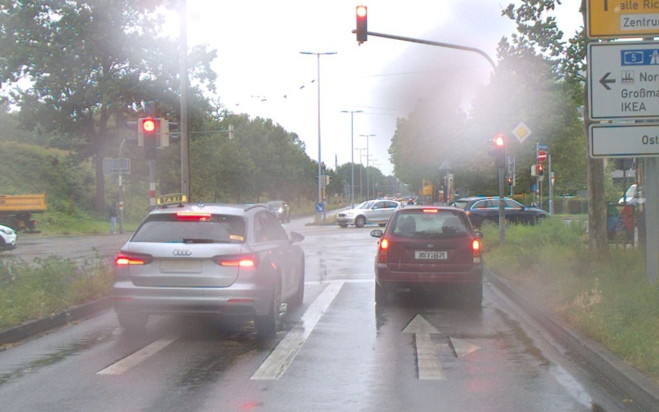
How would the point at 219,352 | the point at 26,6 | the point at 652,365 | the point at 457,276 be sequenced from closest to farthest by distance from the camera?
the point at 652,365
the point at 219,352
the point at 457,276
the point at 26,6

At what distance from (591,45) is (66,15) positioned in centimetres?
6514

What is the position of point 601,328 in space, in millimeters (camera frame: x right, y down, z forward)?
(2845, 1225, 9540)

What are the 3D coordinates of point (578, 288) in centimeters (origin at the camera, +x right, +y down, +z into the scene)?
(378, 119, 1389)

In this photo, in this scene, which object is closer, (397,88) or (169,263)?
(169,263)

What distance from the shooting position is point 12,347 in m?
10.1

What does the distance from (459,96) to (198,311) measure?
5.98 meters

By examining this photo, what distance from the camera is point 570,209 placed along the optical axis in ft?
46.8

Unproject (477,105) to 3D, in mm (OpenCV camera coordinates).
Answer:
(2306, -1502, 14411)

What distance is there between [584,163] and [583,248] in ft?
4.17

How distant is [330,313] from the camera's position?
1292 cm

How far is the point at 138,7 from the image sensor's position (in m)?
74.1

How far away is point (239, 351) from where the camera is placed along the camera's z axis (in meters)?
10.5

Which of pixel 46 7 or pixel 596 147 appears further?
pixel 46 7

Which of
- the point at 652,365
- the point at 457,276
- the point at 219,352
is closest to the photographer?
the point at 652,365

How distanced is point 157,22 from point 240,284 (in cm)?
7007

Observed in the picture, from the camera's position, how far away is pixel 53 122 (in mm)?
71655

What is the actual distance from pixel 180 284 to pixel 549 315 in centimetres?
470

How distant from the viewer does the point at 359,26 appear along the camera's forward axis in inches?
888

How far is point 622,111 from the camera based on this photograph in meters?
14.0

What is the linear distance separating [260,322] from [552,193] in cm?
595

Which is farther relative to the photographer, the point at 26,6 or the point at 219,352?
the point at 26,6

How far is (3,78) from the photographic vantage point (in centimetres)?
6810
